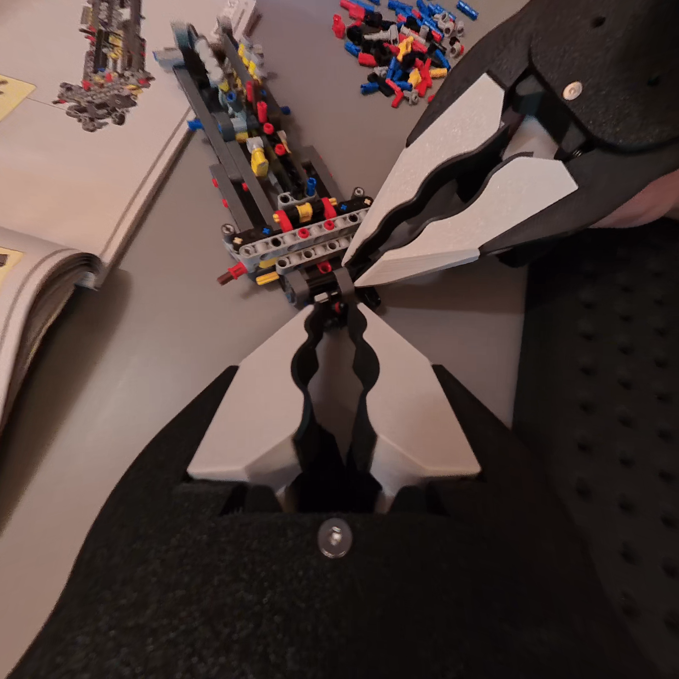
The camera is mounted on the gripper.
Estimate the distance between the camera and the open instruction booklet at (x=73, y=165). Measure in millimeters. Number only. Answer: 174
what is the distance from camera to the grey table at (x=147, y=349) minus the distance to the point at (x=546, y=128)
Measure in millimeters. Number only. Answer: 27
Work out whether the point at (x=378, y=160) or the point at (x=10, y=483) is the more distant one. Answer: point at (x=378, y=160)
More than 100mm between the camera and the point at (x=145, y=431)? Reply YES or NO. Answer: YES.
